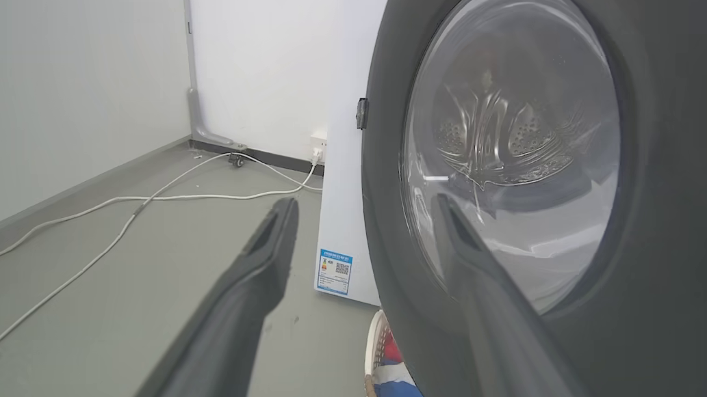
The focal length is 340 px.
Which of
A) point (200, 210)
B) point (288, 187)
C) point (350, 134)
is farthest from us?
point (288, 187)

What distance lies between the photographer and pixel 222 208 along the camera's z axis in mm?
1074

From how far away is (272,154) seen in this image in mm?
1365

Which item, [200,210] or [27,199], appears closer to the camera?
[27,199]

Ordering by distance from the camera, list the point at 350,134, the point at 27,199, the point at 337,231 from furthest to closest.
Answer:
the point at 27,199
the point at 337,231
the point at 350,134

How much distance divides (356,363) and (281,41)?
3.237ft

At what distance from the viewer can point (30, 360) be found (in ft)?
2.033

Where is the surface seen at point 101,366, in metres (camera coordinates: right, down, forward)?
(-0.448, 0.300, 0.626)

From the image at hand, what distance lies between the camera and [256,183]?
1.228 m

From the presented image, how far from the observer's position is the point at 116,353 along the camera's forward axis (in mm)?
649

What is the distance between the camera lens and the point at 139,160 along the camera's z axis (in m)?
1.141

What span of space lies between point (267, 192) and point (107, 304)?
545mm

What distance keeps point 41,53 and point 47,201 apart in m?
0.362

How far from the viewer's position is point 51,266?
80.8cm

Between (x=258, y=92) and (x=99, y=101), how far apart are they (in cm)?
47.3

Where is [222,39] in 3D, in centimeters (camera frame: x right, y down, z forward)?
(-45.0, -54.8, 116.0)

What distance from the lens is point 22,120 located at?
76.6 cm

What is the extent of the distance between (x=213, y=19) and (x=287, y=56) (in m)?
0.273

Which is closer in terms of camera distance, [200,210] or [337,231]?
[337,231]

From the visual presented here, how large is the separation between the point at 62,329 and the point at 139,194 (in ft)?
1.664

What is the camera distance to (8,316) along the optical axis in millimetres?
688

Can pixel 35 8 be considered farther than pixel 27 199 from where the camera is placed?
No

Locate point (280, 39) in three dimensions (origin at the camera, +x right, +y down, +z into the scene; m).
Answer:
(-0.245, -0.530, 1.113)
